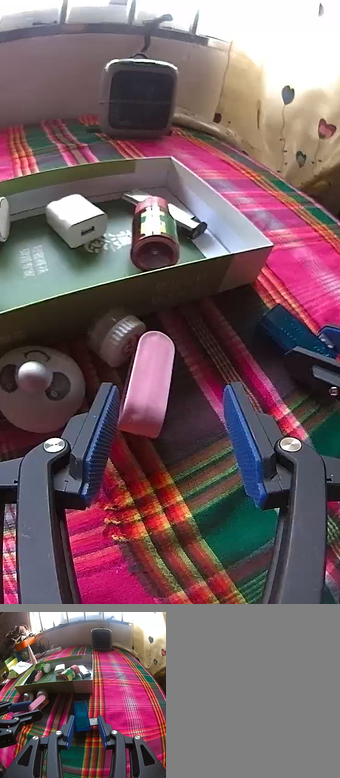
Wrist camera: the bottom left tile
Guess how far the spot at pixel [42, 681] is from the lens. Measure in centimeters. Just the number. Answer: 22.8
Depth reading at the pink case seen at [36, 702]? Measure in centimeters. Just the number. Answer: 14.0
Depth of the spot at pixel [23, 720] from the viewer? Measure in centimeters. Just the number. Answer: 8.3
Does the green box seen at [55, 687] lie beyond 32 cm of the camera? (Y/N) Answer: N.
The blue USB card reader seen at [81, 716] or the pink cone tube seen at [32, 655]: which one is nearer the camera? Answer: blue USB card reader
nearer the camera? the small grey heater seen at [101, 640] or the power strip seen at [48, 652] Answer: small grey heater
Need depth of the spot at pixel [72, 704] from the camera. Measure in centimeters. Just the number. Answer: 15.4
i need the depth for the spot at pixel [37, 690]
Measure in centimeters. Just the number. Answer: 16.5
